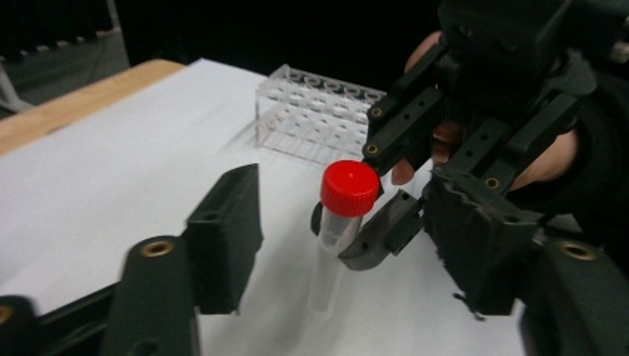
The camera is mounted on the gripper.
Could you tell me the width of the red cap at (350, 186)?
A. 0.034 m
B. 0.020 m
B
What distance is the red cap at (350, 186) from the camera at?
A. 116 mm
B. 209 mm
A
